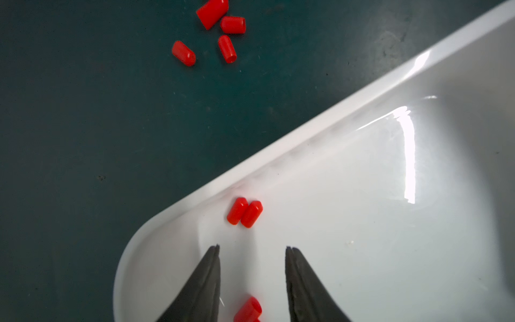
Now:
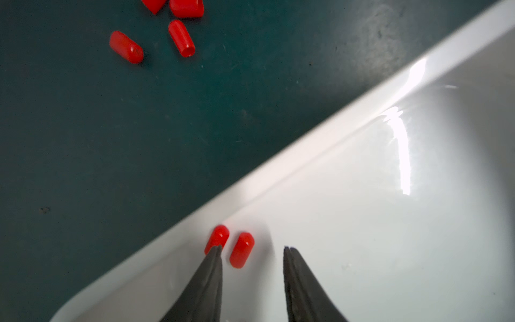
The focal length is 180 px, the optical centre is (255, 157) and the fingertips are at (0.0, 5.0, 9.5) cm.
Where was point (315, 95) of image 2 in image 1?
[329, 98]
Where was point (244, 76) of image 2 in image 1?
[273, 81]
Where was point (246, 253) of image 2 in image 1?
[256, 216]
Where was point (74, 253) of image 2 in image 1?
[120, 215]
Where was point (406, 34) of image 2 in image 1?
[406, 55]
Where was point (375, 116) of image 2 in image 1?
[378, 118]
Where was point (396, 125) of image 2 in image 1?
[395, 126]
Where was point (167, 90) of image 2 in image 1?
[211, 88]
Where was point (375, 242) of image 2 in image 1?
[374, 226]
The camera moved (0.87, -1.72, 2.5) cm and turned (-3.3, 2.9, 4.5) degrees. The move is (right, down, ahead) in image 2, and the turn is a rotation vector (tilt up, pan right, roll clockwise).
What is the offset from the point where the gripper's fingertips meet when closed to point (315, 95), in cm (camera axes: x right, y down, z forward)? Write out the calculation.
Match in image 1: (329, 98)
Lens distortion: small, but non-square pixels can throw off triangulation
Depth ≈ 10.4 cm
Right of the camera ≈ 3.5 cm
Down from the camera ≈ -3.3 cm
Offset = (right, down, depth) - fingertips = (3.5, -3.3, 10.4) - (0.0, 5.0, 9.5) = (3.5, -8.3, 0.9) cm
Would the fingertips close on that exact spot? no
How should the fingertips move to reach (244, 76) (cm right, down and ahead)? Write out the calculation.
Match in image 1: (273, 81)
Lens distortion: small
Without the rotation = (273, 81) rotated by (3.3, -2.9, -4.5) degrees = (258, 68)
Shift in x = 258 - 244 = 14 px
Pixels from centre = 258 - 255 = 3 px
Depth = (focal length * move right - pixels from centre * move ahead) / shift = (180 * 0.87 - 3 * 2.5) / 14 = (156.6 - 7.5) / 14 = 149.1 / 14 = 10.7 cm
Right of the camera ≈ -0.6 cm
Down from the camera ≈ -4.5 cm
Offset = (right, down, depth) - fingertips = (-0.6, -4.5, 10.7) - (0.0, 5.0, 9.5) = (-0.6, -9.5, 1.2) cm
Would the fingertips close on that exact spot? no
